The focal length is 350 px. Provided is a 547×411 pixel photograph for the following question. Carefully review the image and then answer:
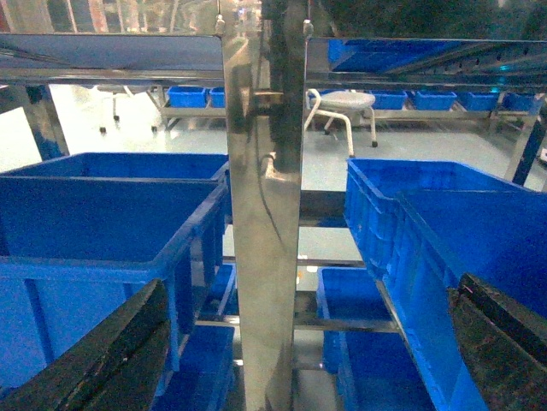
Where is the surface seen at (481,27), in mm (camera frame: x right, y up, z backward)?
(93, 86, -160)

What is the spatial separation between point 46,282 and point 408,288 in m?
0.440

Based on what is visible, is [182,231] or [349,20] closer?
[349,20]

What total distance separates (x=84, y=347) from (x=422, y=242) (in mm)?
421

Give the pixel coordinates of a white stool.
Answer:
(347, 107)

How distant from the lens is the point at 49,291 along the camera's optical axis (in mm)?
333

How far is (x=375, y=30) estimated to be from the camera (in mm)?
164

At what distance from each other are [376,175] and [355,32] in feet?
2.865

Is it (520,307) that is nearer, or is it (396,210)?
(520,307)

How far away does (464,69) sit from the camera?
470mm

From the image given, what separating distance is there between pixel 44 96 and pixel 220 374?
0.834 m

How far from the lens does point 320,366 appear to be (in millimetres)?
1038

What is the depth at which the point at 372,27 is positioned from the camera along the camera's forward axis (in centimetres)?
16.2

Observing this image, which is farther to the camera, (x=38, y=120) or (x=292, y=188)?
(x=38, y=120)

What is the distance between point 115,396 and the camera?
72mm

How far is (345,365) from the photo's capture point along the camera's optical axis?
778 millimetres

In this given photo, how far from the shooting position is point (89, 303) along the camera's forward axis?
338 mm

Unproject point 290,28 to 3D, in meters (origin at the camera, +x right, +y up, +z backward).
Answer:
(0.004, 0.079, -0.147)

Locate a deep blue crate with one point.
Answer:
(112,231)
